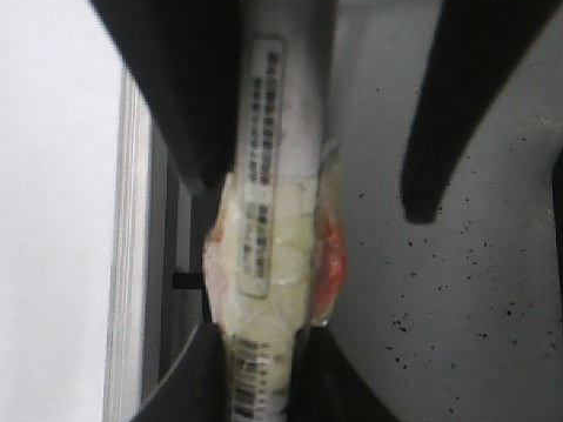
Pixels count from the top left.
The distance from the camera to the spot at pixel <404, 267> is 1083 millimetres.
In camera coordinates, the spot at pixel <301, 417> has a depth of 100 millimetres.
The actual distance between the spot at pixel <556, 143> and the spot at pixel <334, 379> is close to 1050 millimetres.
